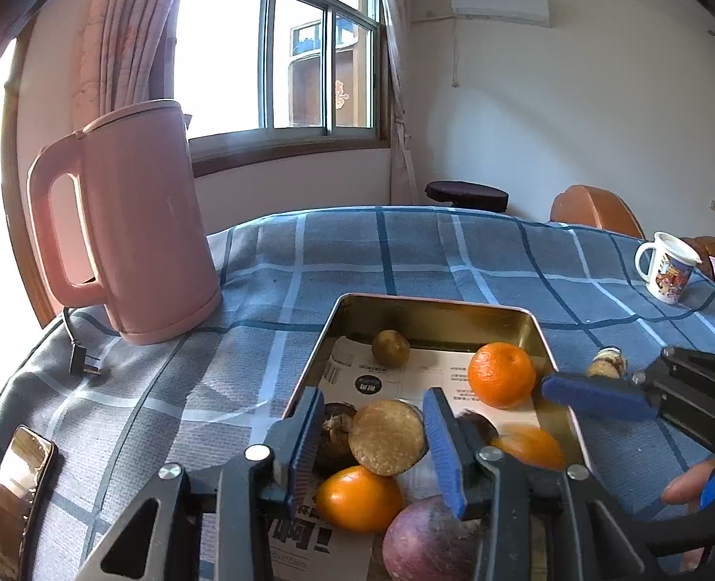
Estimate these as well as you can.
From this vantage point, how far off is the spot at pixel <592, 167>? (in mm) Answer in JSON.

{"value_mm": 1707}

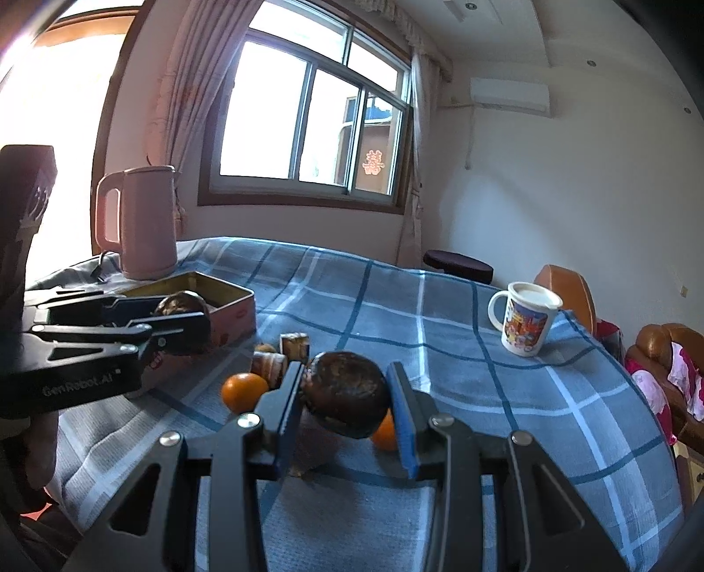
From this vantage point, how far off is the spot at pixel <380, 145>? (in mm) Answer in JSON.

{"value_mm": 2095}

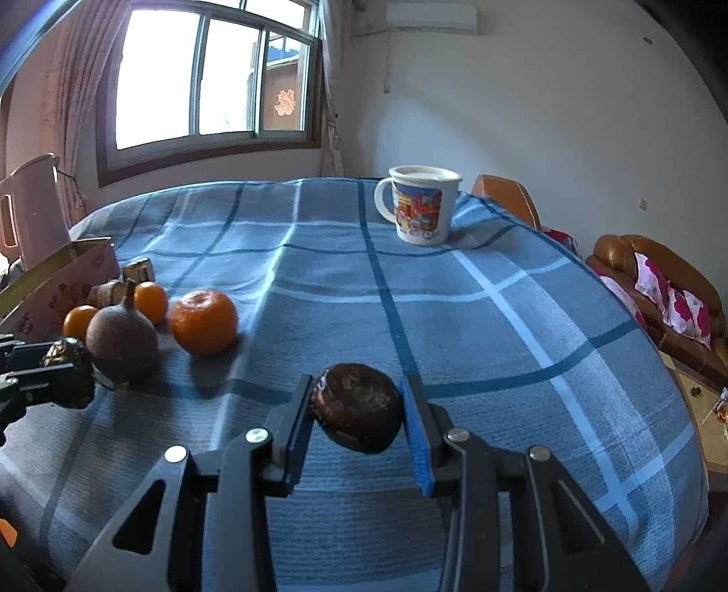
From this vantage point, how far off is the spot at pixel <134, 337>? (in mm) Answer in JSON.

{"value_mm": 120}

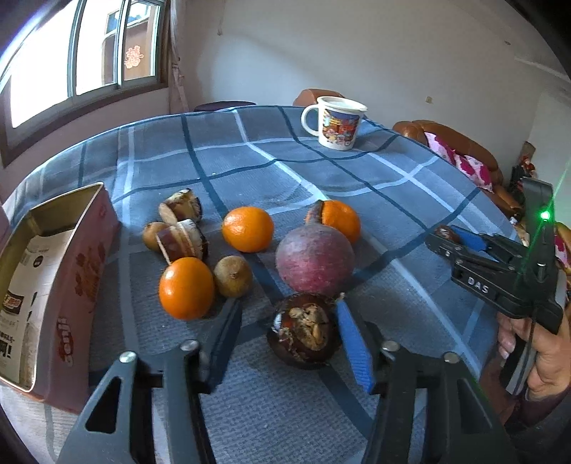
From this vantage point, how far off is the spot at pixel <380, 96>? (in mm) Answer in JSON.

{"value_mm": 1907}

